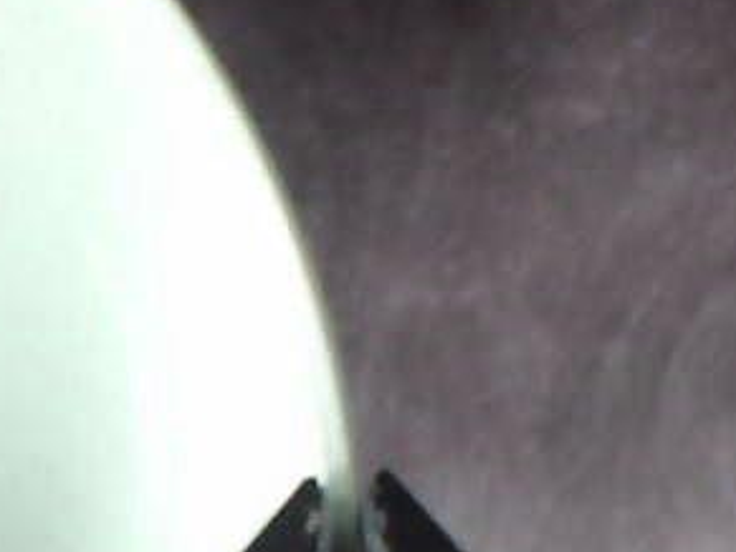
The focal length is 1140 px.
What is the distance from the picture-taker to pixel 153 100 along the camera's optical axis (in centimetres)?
14.2

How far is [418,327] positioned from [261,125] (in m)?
0.069

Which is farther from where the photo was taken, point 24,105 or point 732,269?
point 732,269

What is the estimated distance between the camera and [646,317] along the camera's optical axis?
24.6 centimetres

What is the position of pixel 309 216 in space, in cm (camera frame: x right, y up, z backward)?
(-1.5, 1.5, -28.6)

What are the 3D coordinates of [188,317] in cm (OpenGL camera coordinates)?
(-2.4, -0.6, -15.1)

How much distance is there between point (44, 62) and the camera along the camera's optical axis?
0.495 ft

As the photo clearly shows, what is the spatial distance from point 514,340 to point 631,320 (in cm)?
2.7

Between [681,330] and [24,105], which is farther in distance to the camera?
[681,330]

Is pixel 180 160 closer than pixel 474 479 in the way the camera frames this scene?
Yes

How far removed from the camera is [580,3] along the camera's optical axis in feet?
0.835

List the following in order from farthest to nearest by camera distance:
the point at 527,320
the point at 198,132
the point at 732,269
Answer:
the point at 527,320
the point at 732,269
the point at 198,132

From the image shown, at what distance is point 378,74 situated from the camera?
0.913 feet

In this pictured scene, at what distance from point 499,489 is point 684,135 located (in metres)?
0.089

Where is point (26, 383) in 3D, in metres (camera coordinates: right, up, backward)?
(-0.051, -0.016, -0.170)

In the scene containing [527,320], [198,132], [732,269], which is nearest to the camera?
[198,132]

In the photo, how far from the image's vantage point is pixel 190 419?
15.4cm

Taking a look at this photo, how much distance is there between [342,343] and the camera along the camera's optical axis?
28.1 centimetres

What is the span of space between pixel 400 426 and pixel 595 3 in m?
0.107

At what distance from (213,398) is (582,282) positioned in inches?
4.87

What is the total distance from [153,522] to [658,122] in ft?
0.468

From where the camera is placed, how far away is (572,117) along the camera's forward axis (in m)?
0.255

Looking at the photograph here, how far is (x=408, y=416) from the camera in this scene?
0.272 meters
